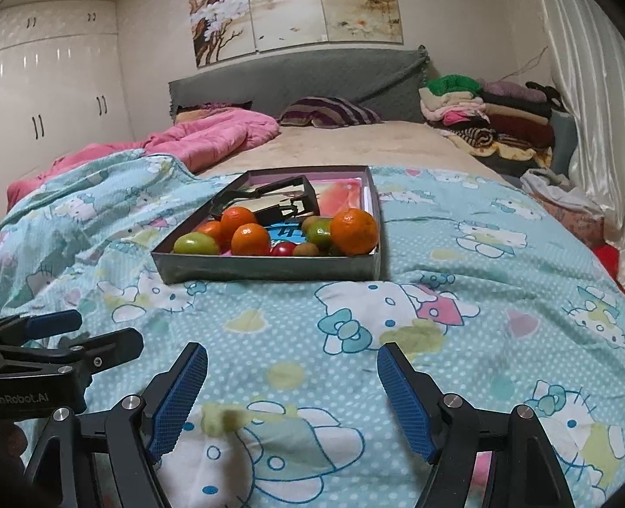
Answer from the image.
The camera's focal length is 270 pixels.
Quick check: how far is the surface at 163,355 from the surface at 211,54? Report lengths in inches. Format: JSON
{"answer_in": 105.4}
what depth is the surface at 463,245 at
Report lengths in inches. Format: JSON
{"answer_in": 9.7}
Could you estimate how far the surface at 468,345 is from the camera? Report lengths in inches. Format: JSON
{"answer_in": 6.0}
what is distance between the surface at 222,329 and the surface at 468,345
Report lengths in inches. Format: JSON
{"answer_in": 7.0}
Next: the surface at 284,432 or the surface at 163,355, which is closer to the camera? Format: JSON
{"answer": "surface at 284,432"}
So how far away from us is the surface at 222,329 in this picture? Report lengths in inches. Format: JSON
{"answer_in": 7.5}
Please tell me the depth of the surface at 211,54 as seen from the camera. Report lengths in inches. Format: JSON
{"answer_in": 73.0}
